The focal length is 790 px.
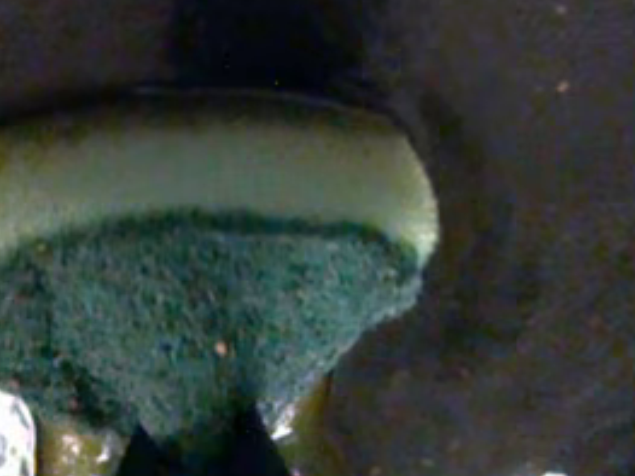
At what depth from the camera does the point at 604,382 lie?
0.388 ft

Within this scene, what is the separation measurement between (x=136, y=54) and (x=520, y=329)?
0.064 meters

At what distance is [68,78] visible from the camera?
9.1 cm

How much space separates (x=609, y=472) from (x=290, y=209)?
0.070m

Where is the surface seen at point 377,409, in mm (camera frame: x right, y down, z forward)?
(8, 24, 115)

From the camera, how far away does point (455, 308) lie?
0.110 metres

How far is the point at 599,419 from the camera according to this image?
4.75 inches

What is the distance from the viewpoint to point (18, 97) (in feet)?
0.300

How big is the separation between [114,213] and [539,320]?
6.1 centimetres

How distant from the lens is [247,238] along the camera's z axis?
0.087 m

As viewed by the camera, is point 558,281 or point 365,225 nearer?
point 365,225

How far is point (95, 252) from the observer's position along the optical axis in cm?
8.6

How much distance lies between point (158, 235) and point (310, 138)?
21 millimetres

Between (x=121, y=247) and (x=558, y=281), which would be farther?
(x=558, y=281)

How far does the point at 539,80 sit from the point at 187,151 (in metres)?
0.044

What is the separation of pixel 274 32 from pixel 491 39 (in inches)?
1.03

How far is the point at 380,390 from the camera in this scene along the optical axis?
0.114m

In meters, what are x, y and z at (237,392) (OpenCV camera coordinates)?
(-0.009, 0.017, 0.089)

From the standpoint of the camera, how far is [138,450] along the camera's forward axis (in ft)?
0.265

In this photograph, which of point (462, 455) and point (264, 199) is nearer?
point (264, 199)

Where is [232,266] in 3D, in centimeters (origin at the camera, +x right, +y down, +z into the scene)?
(-1.0, 0.3, 8.7)
